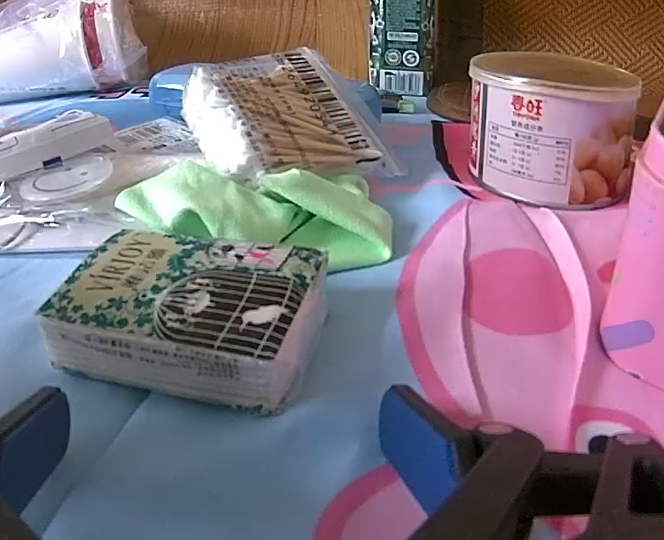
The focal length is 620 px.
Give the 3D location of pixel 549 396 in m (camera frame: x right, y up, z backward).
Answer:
(0.064, -0.036, -0.175)

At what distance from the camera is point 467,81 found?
1.598ft

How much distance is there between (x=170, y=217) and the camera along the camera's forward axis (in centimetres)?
22.7

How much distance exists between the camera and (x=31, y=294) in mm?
224

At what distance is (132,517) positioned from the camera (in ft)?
0.457

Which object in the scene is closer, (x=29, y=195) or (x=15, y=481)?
(x=15, y=481)

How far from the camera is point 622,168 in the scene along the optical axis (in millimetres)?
278

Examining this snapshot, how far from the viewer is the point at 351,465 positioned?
15.6cm

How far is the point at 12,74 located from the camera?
1.494ft

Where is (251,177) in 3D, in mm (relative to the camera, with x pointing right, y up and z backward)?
(-32, 38, -253)

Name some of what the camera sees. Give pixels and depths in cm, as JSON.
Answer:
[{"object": "green-patterned tissue pack", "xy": [186, 317], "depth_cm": 17.3}, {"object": "green carton", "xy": [398, 20], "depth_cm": 45.0}, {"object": "green cloth", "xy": [254, 203], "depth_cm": 24.0}, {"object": "small can", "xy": [551, 131], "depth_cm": 26.5}]

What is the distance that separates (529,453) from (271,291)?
10.6cm

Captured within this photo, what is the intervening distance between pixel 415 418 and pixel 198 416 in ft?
0.251

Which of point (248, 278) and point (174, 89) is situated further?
point (174, 89)

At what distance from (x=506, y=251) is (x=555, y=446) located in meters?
0.095

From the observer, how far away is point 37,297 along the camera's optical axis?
0.724 feet

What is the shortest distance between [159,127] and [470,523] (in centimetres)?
32.1

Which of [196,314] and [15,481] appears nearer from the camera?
[15,481]
